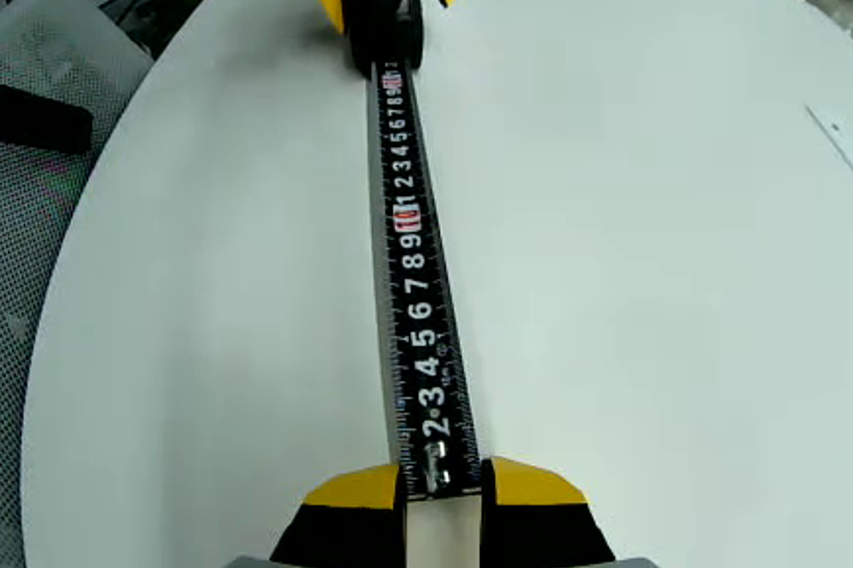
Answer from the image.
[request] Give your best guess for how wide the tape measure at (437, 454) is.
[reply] ~23 millimetres
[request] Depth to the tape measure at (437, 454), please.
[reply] ~116 millimetres
